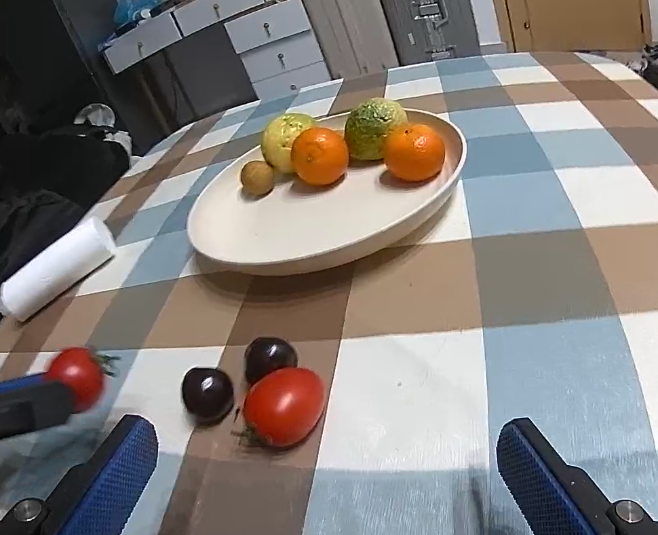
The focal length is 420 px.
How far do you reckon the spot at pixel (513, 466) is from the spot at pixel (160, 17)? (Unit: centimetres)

about 203.7 centimeters

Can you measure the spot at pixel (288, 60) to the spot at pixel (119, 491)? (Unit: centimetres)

about 185.9 centimeters

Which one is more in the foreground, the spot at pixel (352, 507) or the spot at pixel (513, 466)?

the spot at pixel (513, 466)

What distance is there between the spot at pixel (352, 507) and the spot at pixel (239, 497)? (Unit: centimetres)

about 4.7 centimeters

